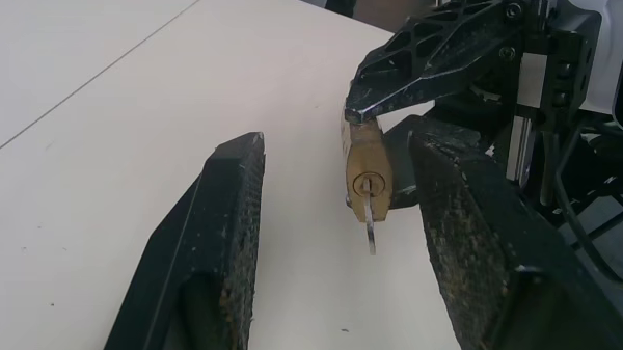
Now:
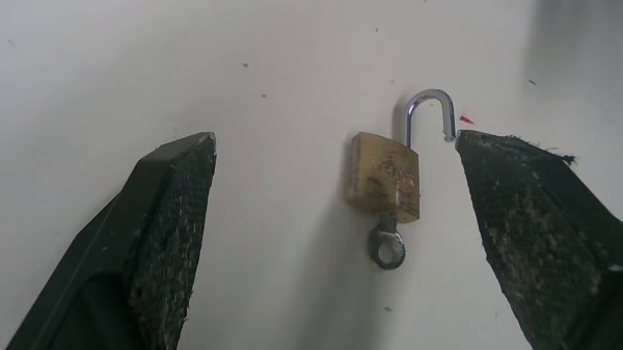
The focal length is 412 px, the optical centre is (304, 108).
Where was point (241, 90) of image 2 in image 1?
out of view
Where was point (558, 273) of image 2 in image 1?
on the gripper
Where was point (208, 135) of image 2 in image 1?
on the gripper
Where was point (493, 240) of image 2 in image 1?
on the gripper
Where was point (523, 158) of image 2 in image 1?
on the gripper
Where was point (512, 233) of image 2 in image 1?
on the gripper
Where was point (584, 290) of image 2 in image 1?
on the gripper
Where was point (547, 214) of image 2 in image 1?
on the gripper
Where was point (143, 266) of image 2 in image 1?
on the gripper
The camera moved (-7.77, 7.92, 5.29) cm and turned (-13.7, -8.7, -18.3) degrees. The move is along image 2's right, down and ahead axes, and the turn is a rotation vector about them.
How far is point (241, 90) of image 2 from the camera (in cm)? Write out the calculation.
Same point in image 1: out of view, so can't triangulate
Depth ≈ 13.7 cm
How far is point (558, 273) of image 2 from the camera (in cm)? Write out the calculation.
Same point in image 1: it moves with the camera, so can't triangulate
Depth ≈ 6.3 cm
